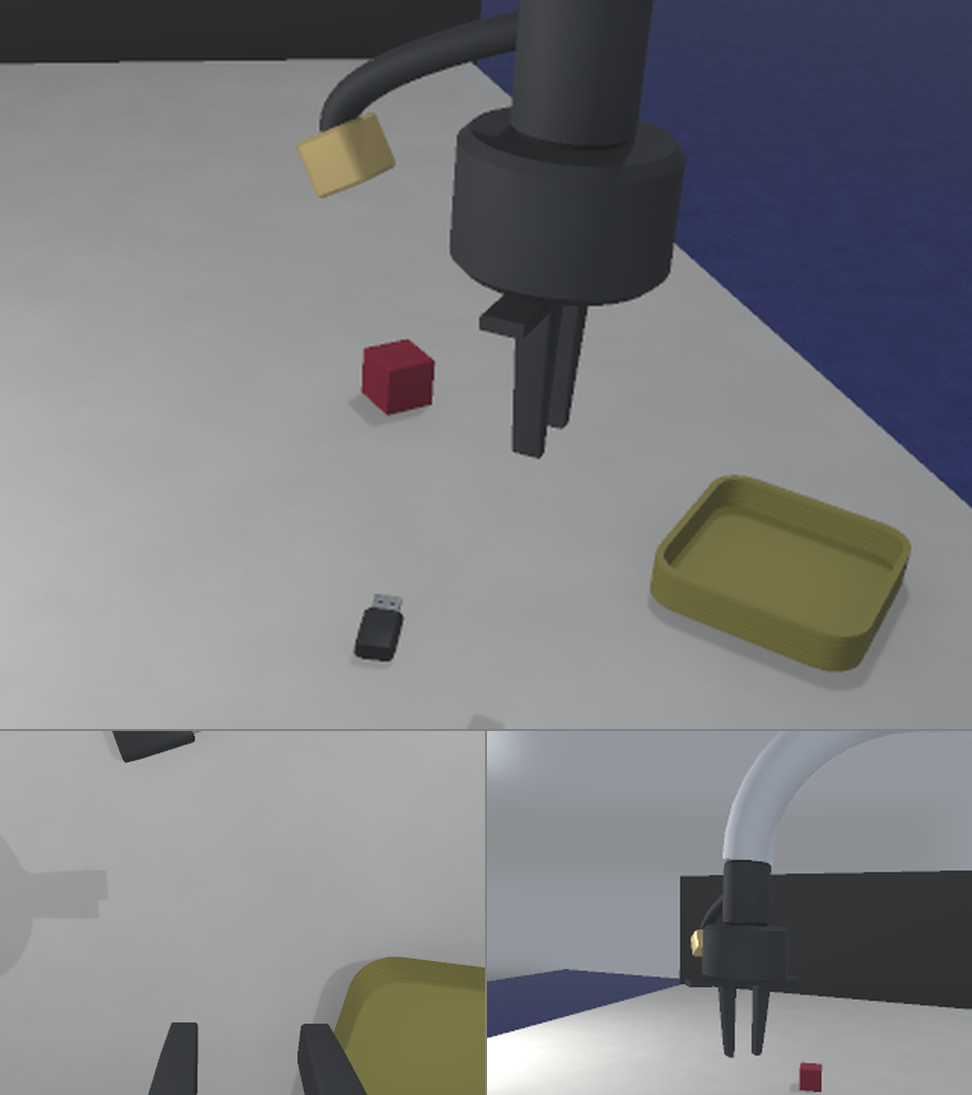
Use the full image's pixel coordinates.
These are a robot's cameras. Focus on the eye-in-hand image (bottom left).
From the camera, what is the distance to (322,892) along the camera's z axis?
21.7cm

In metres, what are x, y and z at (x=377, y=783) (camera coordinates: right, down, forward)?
(0.048, -0.047, 0.197)

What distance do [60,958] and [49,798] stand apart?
7.3 centimetres

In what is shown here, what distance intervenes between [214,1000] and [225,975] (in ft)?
0.049

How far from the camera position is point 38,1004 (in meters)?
0.239

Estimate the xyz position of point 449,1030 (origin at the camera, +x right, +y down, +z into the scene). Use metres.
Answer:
(0.094, 0.054, 0.249)

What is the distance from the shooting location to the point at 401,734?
0.190 meters

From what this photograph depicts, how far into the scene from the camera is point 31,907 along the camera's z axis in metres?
0.215

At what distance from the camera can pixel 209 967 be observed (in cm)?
23.2

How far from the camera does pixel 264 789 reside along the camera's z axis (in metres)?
0.196

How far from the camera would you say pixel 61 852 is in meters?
0.204

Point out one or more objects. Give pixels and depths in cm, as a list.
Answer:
- tray (463, 1054): 25.6 cm

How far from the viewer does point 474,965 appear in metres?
0.236

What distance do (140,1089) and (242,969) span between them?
9.3 centimetres
